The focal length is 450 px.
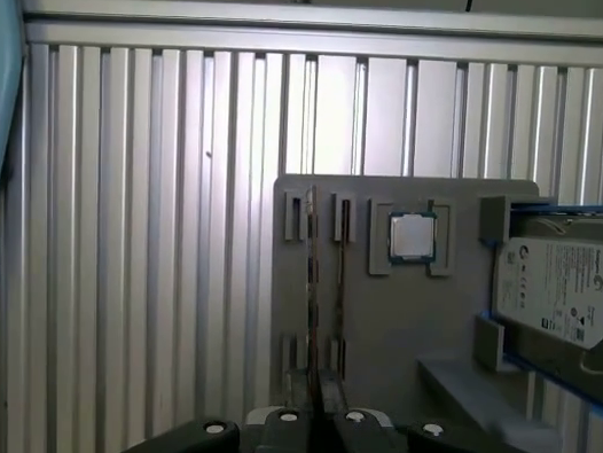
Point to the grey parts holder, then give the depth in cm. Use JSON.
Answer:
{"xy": [405, 329], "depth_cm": 35.5}

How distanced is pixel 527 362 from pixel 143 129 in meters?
0.323

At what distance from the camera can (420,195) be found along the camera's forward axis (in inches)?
13.87

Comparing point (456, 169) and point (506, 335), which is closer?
point (506, 335)

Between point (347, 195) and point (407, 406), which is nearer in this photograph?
point (347, 195)

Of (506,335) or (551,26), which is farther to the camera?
(551,26)

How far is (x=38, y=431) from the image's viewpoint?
34.7 cm

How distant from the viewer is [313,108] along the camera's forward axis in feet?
1.164

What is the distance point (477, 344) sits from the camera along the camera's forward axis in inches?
13.85

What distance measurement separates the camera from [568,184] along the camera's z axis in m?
0.369

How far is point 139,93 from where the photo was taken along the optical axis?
34.6 centimetres

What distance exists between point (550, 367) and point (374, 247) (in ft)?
0.449

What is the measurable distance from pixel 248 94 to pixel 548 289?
24.9cm

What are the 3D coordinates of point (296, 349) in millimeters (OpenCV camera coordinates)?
(-4, 95, 347)

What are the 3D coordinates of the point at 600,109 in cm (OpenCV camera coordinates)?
(23.5, -9.2, 36.9)

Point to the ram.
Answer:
[312, 295]

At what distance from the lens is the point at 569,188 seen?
36.9cm

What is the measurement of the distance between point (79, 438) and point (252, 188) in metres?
0.246

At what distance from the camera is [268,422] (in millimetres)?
107
